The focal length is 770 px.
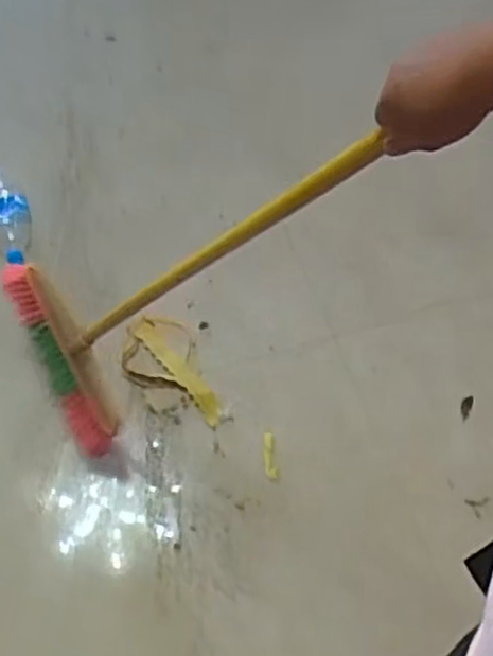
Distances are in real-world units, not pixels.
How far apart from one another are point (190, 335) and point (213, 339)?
5.0cm

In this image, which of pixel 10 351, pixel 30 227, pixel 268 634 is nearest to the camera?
pixel 268 634

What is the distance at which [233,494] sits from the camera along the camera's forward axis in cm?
137.8

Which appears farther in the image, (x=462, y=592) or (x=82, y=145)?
(x=82, y=145)

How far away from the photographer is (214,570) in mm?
1321

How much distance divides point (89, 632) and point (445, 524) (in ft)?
2.144

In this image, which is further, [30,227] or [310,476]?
[30,227]

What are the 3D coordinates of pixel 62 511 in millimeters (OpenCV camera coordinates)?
(-333, 332, 1354)

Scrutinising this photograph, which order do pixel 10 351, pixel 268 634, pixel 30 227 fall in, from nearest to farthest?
pixel 268 634
pixel 10 351
pixel 30 227

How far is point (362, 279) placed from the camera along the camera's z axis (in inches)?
70.06

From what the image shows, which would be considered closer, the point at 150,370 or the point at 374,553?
the point at 374,553

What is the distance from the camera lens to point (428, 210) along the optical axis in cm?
169.9

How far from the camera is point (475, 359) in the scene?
5.046ft

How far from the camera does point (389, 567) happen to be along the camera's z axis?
1341 mm

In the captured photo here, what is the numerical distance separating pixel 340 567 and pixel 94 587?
0.430 metres

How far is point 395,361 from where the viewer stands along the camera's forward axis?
153.0 cm

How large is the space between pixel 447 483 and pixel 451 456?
5.6 cm

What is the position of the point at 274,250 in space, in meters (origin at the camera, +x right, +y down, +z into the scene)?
(0.058, -0.166, 1.691)

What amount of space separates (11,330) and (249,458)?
0.542 m

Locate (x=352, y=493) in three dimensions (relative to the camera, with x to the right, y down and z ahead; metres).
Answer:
(0.189, 0.298, 1.390)

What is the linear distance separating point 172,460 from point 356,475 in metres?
0.337

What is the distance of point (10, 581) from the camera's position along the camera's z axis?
128.1 centimetres

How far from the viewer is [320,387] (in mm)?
1506
